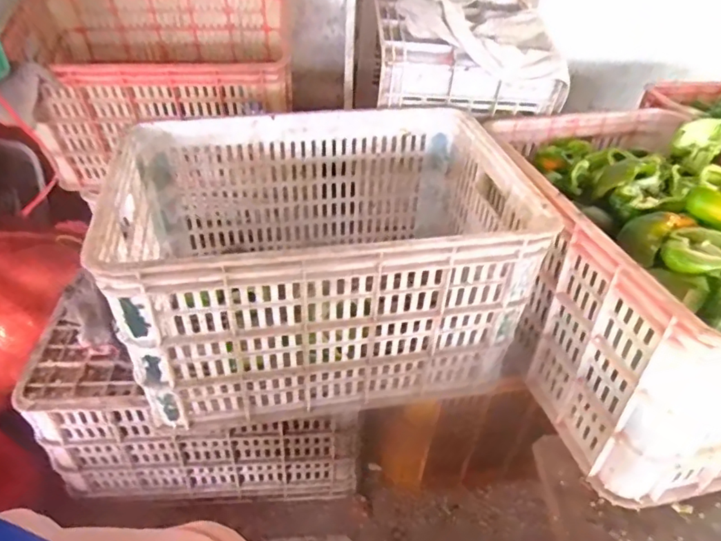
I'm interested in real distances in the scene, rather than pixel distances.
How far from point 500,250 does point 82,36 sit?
1.13 metres

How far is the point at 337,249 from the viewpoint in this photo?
53.0 centimetres

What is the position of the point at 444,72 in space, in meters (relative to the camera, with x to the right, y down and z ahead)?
(0.128, -0.303, 0.806)

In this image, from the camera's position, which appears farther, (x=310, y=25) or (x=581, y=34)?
(x=581, y=34)

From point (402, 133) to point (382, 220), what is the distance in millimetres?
162

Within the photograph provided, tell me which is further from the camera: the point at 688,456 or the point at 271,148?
the point at 271,148

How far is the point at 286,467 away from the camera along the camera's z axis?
843mm

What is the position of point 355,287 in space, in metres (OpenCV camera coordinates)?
(-0.006, 0.019, 0.565)

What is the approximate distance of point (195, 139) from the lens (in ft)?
2.52

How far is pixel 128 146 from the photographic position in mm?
680

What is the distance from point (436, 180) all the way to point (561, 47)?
0.82 meters

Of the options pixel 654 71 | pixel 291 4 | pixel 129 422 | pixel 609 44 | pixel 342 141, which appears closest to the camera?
pixel 129 422

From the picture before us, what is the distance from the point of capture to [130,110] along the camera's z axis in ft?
3.21

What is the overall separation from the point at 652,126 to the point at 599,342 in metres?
0.49

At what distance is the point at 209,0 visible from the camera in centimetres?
115.3

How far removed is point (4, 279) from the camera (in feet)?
3.16

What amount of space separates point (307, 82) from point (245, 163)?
629 millimetres

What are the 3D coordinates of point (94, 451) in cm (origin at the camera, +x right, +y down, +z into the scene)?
(-41.2, 28.1, 76.9)

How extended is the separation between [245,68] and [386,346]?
0.59 m

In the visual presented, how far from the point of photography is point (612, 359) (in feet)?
1.89

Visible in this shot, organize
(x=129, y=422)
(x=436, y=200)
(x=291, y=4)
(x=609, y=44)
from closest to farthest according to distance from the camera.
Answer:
1. (x=129, y=422)
2. (x=436, y=200)
3. (x=291, y=4)
4. (x=609, y=44)

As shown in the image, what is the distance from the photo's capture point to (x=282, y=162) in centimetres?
81.8

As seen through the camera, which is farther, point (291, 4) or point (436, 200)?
point (291, 4)
